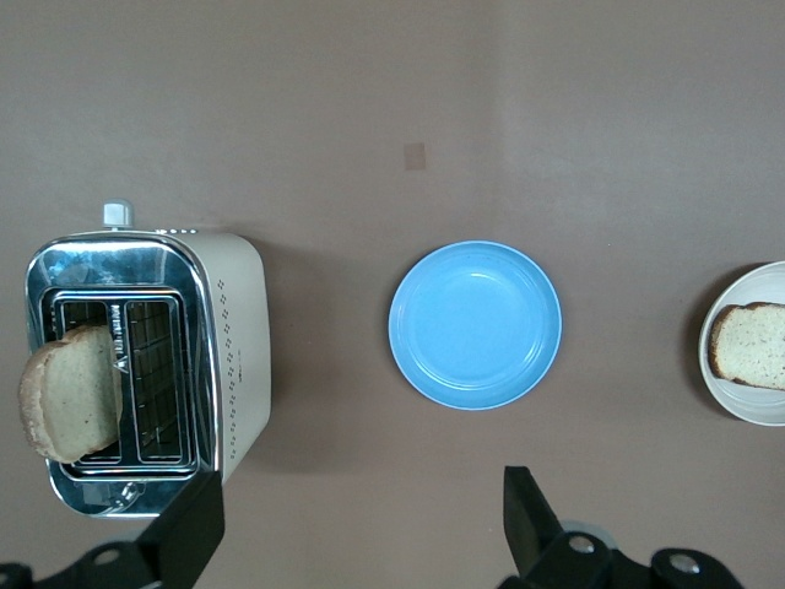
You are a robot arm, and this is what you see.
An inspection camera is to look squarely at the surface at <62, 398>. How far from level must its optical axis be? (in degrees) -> 12
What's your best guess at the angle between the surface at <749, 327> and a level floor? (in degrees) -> 2
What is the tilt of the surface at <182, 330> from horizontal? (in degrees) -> 5
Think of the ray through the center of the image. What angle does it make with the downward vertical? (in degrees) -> 8
